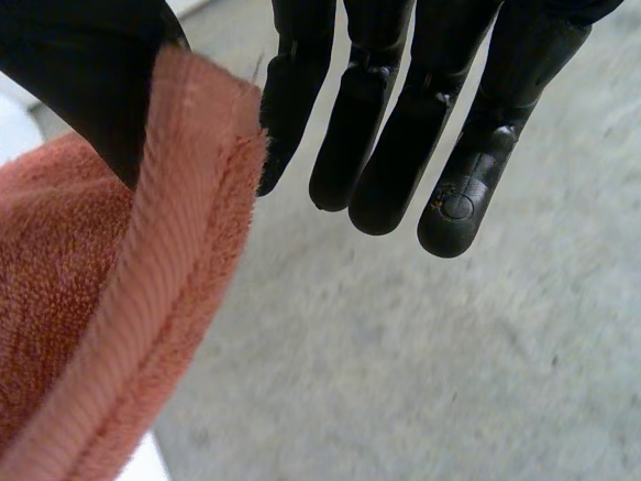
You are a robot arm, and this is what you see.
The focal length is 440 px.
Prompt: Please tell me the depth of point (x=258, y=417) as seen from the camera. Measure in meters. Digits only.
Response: 0.673

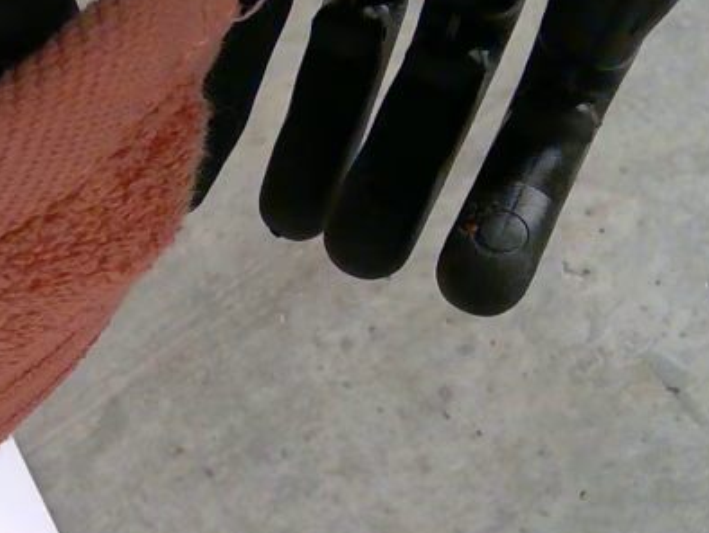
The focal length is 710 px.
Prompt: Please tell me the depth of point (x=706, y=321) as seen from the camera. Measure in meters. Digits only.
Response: 0.666

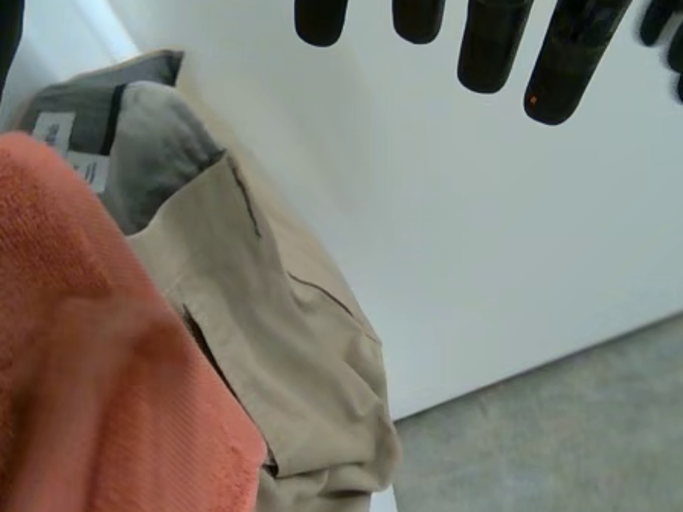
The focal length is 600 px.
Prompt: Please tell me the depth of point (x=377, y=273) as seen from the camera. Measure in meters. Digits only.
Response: 0.672

